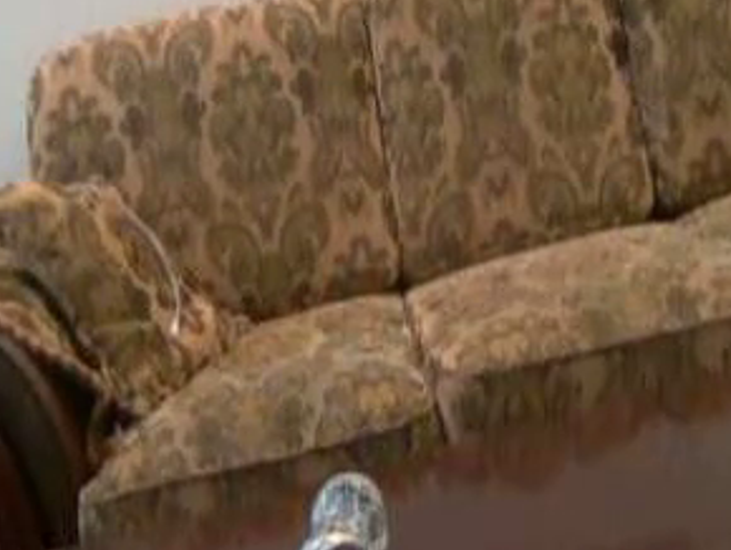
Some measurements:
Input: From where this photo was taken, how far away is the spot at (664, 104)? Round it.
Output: I'd say 67 in.
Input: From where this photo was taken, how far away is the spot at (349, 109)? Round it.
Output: I'd say 67 in.
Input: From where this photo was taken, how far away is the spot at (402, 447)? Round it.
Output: I'd say 44 in.
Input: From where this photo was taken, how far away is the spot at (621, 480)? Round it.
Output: I'd say 24 in.
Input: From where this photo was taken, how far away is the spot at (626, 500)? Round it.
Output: I'd say 23 in.
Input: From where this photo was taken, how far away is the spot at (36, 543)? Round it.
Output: I'd say 45 in.
